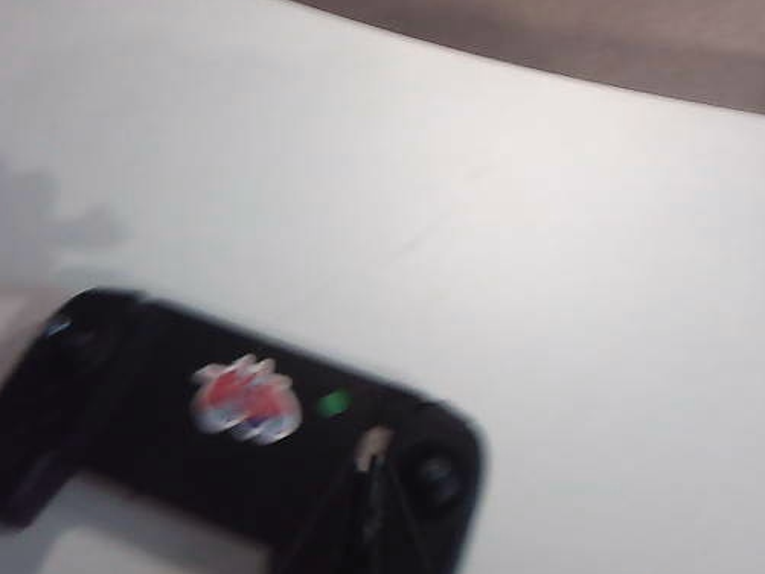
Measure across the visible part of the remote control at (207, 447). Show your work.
Physical size ≈ 20.6 cm
Opposite edges: (2, 388), (467, 523)
Size in the image = √((467 − 2)² + (523 − 388)²) = 484 px
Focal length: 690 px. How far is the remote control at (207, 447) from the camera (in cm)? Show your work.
Distance = focal length × physical size / size in the image = 690 × 20.6 / 484 = 29.4 cm
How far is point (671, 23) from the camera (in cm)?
123.4
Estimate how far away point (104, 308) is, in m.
0.314
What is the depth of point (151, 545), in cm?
30.9
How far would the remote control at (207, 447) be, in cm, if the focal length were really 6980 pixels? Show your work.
Distance = focal length × physical size / size in the image = 6980 × 20.6 / 484 = 297.1 cm
